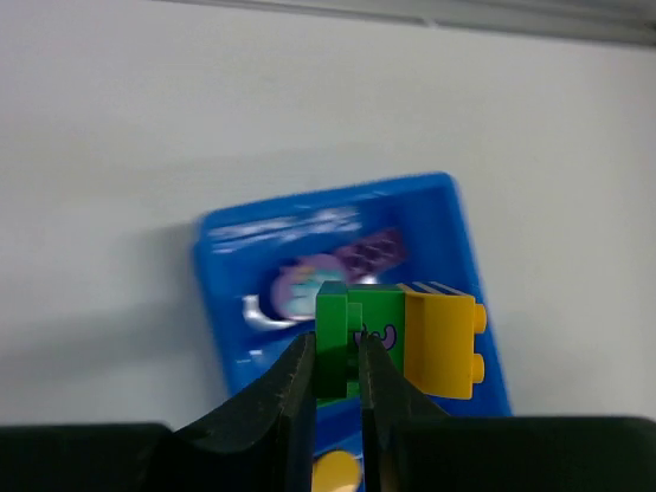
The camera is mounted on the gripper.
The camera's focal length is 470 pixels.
<question>Could you tell me whether the yellow block would fit into a gap 1 cm wide?</question>
<answer>No</answer>
<question>Please estimate the real-world length of the yellow block, taking its longest visible dimension. Round it. Reply in plain English.</question>
<answer>Along its longest axis, the yellow block measures 3 cm.</answer>
<question>How much distance separates the camera from the green lego? Round it. Reply in plain English.</question>
<answer>Measured from the camera, the green lego is 14 cm away.</answer>
